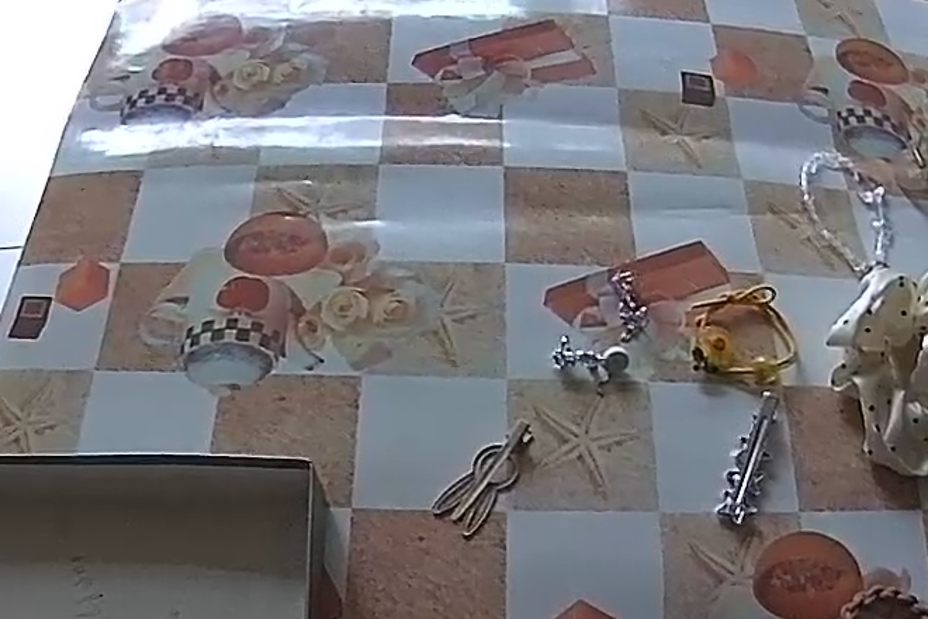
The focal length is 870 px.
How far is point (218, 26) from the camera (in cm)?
50.2
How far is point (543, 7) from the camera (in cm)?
50.0
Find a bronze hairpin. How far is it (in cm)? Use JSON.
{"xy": [482, 486], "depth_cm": 37.5}
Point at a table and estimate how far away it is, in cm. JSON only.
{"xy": [293, 127], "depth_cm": 46.6}
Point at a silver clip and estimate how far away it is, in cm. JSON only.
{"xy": [750, 460], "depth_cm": 37.1}
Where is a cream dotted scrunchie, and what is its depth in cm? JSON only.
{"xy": [911, 387], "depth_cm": 36.9}
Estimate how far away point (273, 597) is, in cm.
34.9
